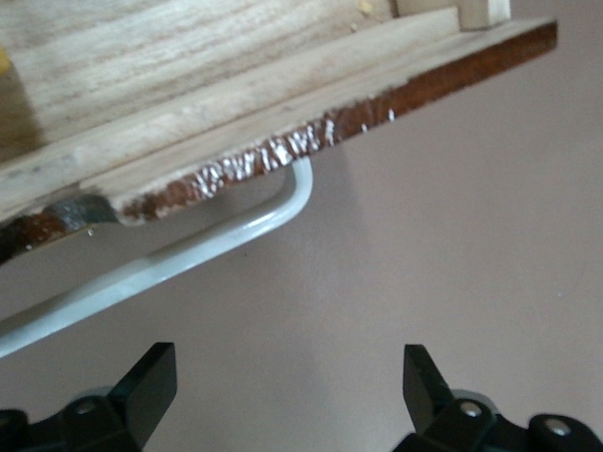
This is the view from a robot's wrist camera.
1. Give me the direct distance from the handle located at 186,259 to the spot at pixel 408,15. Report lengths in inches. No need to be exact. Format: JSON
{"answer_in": 6}
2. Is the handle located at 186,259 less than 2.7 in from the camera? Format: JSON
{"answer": false}
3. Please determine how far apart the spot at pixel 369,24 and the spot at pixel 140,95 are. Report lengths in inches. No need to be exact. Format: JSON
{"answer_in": 5}
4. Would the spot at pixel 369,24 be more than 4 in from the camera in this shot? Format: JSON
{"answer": true}
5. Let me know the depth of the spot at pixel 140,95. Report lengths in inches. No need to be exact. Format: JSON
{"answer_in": 8}
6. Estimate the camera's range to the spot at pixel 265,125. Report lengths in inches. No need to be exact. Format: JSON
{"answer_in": 4}
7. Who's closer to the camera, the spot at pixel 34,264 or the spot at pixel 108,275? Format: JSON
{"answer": "spot at pixel 108,275"}
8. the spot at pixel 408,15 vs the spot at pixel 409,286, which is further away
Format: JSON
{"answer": "spot at pixel 409,286"}
